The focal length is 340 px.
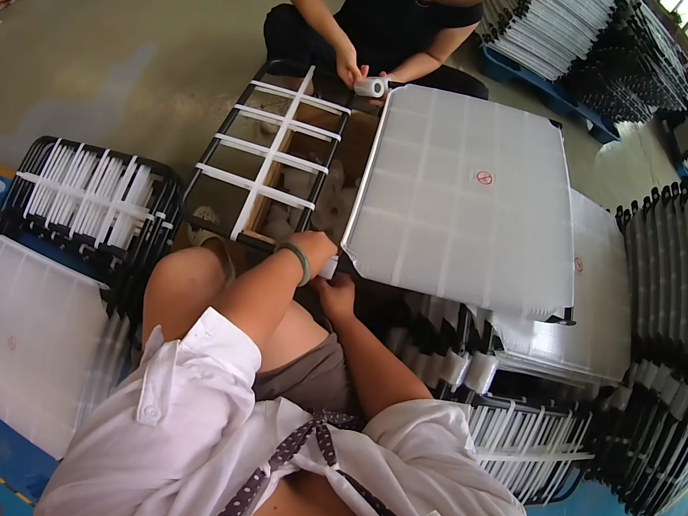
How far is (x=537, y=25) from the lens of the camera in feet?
4.05

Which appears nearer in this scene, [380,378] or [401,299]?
[380,378]

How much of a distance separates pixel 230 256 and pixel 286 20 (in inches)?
27.86

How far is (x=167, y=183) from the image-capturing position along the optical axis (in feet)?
2.48

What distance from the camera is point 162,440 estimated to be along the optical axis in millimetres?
192

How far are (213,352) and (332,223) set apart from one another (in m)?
0.72

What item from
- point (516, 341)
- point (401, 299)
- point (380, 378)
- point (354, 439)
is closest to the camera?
point (354, 439)

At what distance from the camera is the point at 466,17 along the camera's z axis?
0.79 m

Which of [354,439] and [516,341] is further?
[516,341]

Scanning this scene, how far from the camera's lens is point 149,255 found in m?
0.73

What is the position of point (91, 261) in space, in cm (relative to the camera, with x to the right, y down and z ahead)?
(-64.1, 1.4, 69.8)

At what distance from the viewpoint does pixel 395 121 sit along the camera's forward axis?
0.74 meters

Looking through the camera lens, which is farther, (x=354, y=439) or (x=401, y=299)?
(x=401, y=299)

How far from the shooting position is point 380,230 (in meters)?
0.63

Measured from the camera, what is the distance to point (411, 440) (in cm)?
33.7

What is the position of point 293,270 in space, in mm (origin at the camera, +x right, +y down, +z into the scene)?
(-71, 18, 478)

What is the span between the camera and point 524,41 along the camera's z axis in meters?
1.33

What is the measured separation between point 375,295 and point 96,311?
664mm

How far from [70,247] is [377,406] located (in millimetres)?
840

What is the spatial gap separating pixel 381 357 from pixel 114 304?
0.57m

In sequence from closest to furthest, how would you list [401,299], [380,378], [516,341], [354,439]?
[354,439] < [380,378] < [516,341] < [401,299]

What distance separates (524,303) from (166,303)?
599 millimetres

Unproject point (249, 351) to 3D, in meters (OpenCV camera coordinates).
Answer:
(-0.090, 0.093, 0.317)
